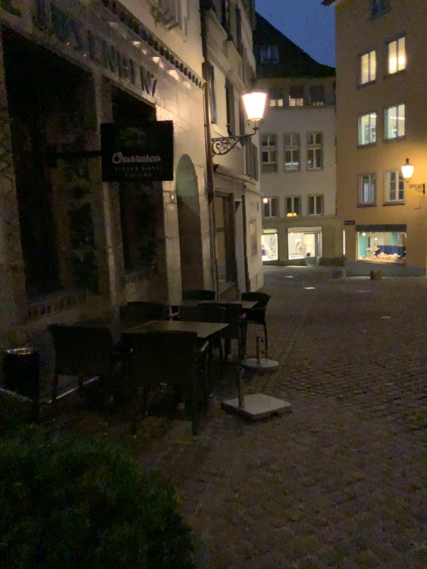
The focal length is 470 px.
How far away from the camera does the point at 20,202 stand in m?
3.80

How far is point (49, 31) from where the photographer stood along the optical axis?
4.27 meters

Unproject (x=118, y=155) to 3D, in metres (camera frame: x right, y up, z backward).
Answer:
(-0.98, 1.27, -4.86)

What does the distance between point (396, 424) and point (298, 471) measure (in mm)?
1057

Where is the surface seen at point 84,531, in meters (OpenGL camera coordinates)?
(-0.25, -0.49, -0.91)

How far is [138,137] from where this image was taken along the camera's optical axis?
486cm

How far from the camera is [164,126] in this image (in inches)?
194

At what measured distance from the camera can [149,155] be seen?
190 inches

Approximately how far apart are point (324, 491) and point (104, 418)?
75.8 inches

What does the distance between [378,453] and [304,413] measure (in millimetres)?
873

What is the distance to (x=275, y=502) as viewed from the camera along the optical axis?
245cm

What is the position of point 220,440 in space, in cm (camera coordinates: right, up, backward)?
(5, -115, -333)

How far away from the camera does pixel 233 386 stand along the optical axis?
468 centimetres

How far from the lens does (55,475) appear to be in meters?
1.05

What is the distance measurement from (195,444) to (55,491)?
2.43m

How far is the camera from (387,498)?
8.00 ft

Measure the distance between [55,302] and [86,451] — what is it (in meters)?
3.84
